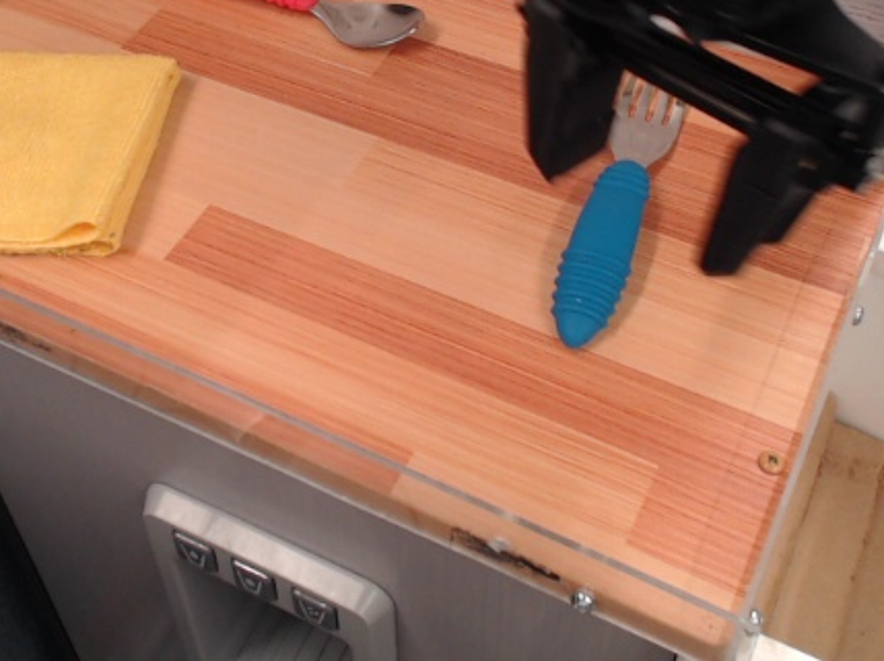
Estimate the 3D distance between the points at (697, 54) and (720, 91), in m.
0.013
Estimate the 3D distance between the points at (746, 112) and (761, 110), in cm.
0.4
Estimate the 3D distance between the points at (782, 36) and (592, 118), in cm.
6.9
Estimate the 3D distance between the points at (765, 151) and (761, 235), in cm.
2.3
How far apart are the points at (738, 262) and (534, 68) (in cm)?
7.0
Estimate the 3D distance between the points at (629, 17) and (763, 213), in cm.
6.0
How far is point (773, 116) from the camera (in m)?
0.290
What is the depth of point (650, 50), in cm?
30.7
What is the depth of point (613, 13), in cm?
31.7
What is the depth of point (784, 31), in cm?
28.3
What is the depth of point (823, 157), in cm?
28.2
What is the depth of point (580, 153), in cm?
34.5
